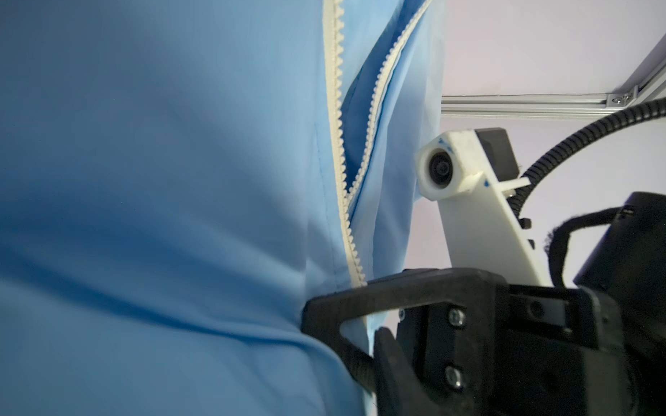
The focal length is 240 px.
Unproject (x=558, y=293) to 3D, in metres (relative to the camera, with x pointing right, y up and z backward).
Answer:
(0.086, -0.031, -0.093)

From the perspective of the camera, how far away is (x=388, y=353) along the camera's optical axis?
7.6cm

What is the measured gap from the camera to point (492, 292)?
0.099 meters

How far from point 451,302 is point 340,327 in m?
0.046

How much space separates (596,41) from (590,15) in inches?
2.20

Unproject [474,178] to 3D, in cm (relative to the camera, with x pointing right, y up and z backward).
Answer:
(7.1, 1.4, -12.1)

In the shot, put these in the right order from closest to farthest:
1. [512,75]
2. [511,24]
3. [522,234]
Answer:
[522,234], [511,24], [512,75]

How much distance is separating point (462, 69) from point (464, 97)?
86 millimetres

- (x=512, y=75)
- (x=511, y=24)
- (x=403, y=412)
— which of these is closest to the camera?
(x=403, y=412)

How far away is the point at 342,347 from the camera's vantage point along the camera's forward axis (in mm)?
90

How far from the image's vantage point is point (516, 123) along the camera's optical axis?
0.565m

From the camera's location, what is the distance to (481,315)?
0.097 metres

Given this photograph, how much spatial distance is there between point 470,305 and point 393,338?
3.7cm

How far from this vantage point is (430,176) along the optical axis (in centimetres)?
13.2

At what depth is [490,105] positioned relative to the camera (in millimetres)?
577

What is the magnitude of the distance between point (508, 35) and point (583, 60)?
5.71 inches

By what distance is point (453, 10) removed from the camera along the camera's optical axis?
42.1 cm

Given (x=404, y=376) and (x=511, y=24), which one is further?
(x=511, y=24)

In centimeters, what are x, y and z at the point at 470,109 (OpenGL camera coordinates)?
(33.9, 22.8, -60.1)

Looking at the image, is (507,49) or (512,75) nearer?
(507,49)

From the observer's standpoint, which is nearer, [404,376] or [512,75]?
[404,376]

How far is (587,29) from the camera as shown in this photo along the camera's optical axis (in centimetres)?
39.2

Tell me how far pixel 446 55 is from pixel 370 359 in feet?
1.943
